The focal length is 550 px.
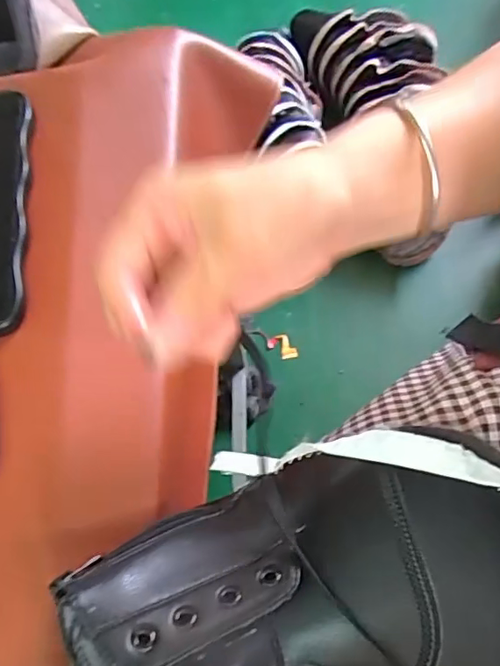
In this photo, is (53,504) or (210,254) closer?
(210,254)

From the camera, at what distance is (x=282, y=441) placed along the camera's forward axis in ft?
3.532

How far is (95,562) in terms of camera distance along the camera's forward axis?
9.14 inches

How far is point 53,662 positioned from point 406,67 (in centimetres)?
120.1

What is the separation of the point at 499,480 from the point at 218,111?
365 millimetres

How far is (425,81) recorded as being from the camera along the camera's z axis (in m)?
1.160

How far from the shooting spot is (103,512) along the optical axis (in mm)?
273

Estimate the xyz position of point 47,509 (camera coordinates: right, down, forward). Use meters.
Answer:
(-0.103, 0.091, 0.269)

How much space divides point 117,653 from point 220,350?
0.134m

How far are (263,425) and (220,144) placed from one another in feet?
2.202

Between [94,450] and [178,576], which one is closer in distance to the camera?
[178,576]

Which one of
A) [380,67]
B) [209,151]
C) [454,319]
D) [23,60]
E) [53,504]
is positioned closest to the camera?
[53,504]

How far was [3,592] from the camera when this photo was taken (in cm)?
25.0

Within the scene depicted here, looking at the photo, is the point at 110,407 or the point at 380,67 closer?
the point at 110,407

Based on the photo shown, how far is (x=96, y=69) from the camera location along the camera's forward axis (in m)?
0.403

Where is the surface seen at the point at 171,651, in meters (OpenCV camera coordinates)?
(-0.032, 0.129, 0.205)

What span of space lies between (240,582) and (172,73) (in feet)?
1.098

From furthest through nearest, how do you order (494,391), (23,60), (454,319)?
1. (454,319)
2. (23,60)
3. (494,391)

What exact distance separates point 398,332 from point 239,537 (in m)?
0.859

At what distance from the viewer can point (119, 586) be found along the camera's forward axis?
0.739ft

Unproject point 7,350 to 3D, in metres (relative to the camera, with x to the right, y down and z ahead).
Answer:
(-0.132, 0.012, 0.302)

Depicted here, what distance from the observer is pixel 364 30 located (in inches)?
48.47

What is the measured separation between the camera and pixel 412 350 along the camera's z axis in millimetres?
1082
